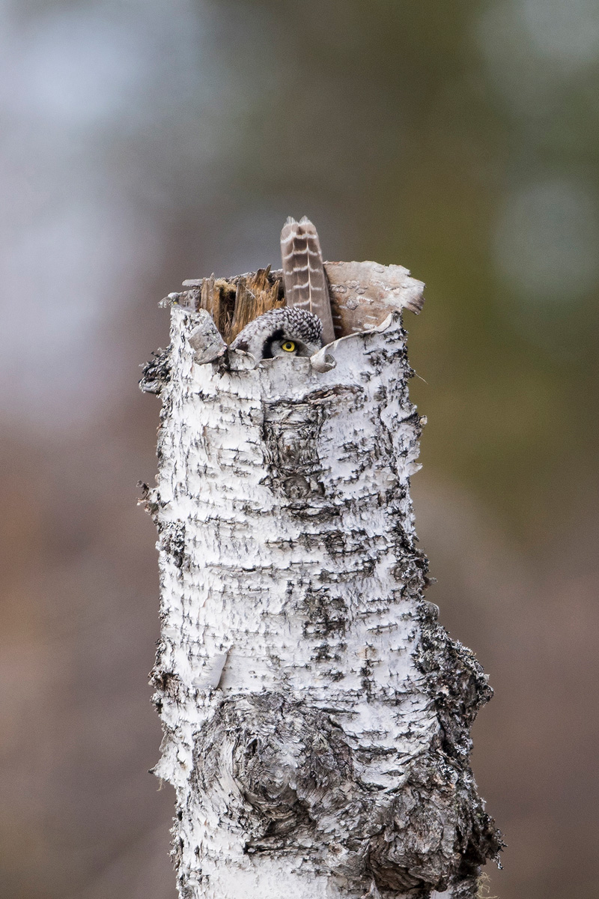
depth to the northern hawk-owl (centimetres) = 95.1
